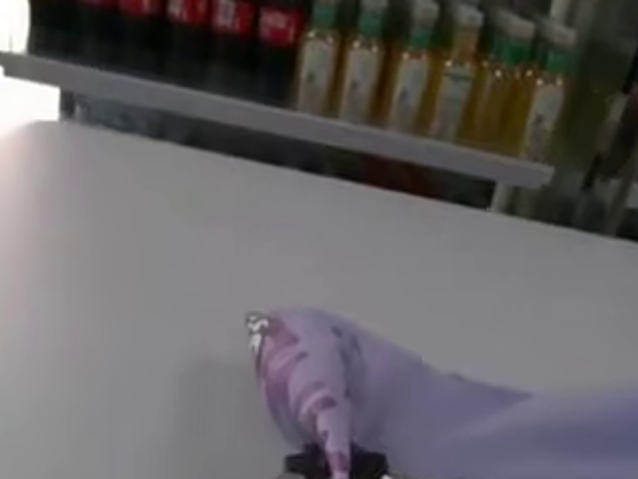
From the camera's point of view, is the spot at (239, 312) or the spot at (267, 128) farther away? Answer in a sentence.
The spot at (267, 128) is the more distant one.
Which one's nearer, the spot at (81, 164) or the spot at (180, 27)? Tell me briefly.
Should be the spot at (81, 164).
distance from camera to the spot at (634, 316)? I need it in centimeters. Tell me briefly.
Estimated at 44 centimeters.
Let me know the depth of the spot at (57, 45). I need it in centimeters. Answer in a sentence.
It's roughly 107 centimeters from the lens.
